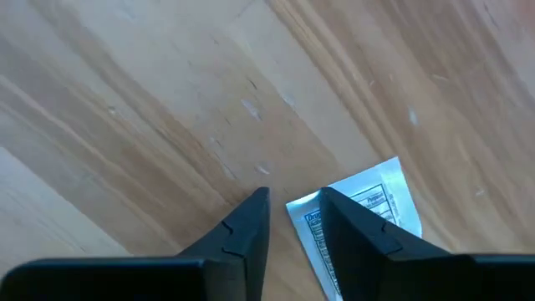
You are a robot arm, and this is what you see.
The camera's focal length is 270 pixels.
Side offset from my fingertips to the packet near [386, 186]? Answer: 0.037 m right
